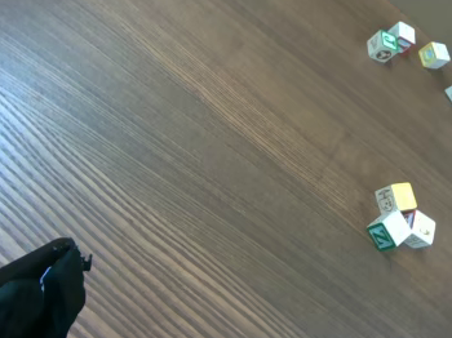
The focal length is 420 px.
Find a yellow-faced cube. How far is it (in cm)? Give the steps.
Location: (394, 196)
Endpoints: (379, 203), (412, 193)
Size in the image = sqrt((412 - 379)**2 + (203 - 193)**2) = 34 px
Physical size ~ 3.9 cm
Distance = focal length * physical size / size in the image = 420 * 3.9 / 34 = 48.2 cm
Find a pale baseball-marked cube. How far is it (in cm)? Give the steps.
Location: (388, 230)
Endpoints: (372, 239), (406, 222)
Size in the image = sqrt((406 - 372)**2 + (239 - 222)**2) = 38 px
Physical size ~ 4.2 cm
Distance = focal length * physical size / size in the image = 420 * 4.2 / 38 = 46.4 cm
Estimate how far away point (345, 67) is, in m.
0.558
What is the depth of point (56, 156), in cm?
34.3
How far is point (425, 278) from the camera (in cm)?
47.2
